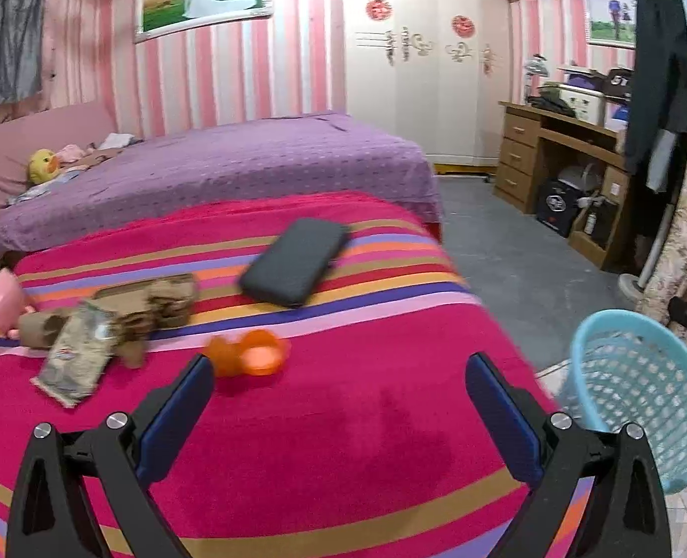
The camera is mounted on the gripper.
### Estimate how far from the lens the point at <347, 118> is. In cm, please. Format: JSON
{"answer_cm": 188.4}

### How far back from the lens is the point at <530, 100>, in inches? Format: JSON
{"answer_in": 61.7}

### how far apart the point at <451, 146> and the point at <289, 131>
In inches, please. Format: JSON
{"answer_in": 64.0}

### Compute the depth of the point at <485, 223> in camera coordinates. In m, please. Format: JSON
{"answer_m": 1.683}

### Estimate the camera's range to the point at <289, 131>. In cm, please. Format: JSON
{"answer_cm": 139.9}

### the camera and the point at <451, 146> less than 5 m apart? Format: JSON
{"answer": true}

